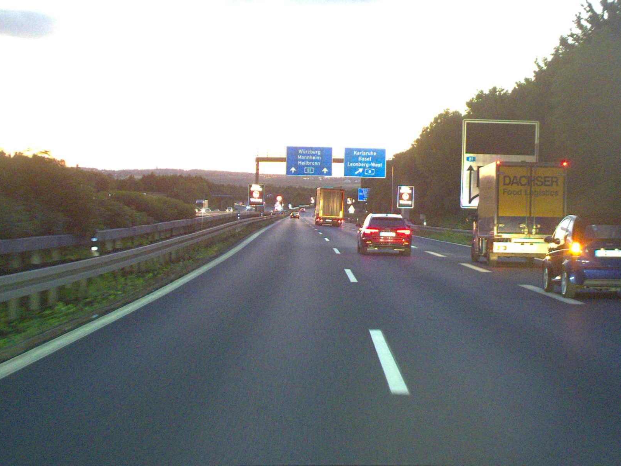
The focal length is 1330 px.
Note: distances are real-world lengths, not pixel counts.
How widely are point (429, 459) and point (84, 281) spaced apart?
12.8 meters

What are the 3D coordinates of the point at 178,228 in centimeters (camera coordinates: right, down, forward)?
(-340, -10, 3434)

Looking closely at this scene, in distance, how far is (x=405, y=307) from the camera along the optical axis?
867 inches

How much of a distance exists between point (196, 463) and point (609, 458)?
2.59 metres

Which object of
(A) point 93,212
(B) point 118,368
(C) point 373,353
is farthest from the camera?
(A) point 93,212

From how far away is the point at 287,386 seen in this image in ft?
38.7

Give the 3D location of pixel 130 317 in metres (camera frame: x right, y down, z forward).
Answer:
(-2.58, 1.21, 19.18)

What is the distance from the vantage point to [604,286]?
22.9 meters

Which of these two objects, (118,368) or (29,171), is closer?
(118,368)

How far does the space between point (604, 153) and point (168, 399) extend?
65.2m

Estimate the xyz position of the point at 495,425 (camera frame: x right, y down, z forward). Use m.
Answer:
(1.35, 1.39, 9.67)

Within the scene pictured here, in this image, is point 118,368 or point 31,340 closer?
point 118,368

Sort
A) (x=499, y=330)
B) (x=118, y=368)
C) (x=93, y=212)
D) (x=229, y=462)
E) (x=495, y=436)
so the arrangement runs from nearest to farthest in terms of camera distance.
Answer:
(x=229, y=462) → (x=495, y=436) → (x=118, y=368) → (x=499, y=330) → (x=93, y=212)

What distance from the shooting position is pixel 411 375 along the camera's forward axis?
1269 cm

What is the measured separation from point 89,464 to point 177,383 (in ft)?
12.5

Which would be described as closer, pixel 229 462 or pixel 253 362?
pixel 229 462

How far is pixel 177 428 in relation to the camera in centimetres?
957

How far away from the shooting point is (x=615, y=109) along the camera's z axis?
61756mm

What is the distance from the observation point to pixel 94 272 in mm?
21514

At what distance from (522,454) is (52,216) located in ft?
42.7

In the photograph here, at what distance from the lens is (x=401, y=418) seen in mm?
9983

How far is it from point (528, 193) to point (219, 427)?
27.9 meters

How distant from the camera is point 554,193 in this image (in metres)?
36.6
